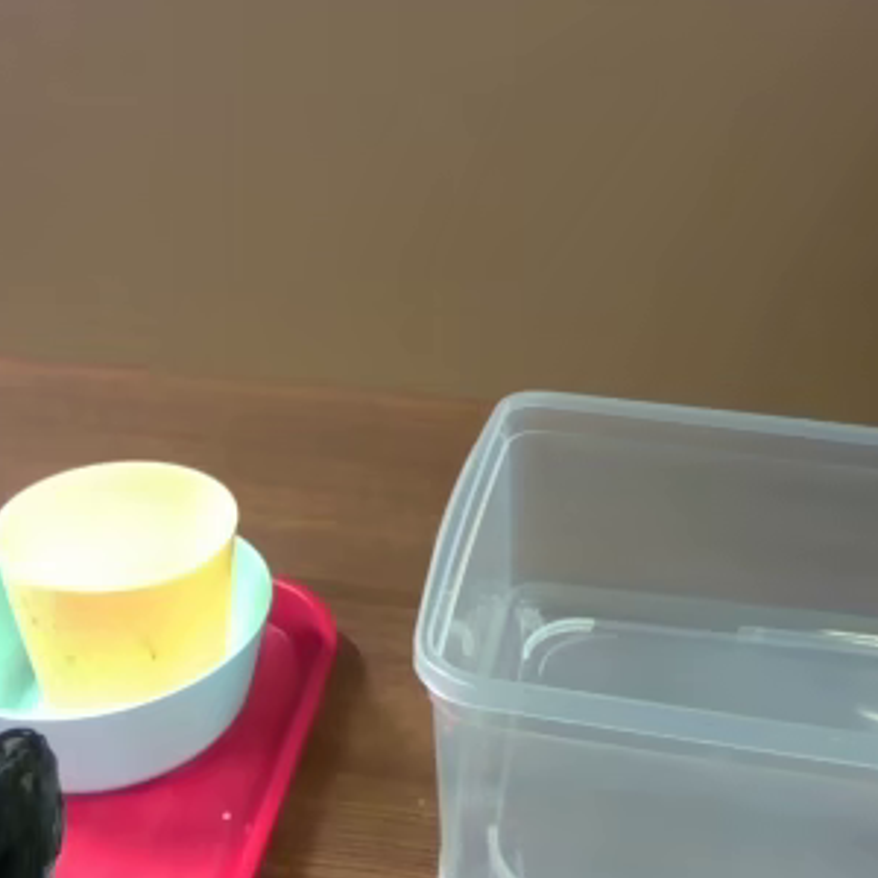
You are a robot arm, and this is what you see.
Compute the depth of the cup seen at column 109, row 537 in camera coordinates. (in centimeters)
Around 31.6 centimeters

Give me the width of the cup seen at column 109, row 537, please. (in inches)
Around 2.8 inches

